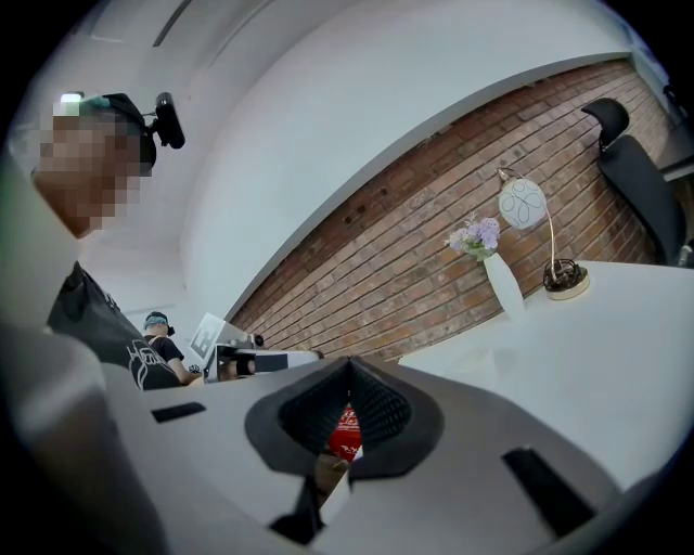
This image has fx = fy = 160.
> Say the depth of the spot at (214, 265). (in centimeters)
115.8 cm
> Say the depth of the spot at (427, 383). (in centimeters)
6.8 cm
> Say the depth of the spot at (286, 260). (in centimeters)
92.0 cm
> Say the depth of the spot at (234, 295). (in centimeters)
100.8 cm
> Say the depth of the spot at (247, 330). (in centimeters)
124.6 cm
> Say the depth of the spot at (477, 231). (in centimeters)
37.6 cm
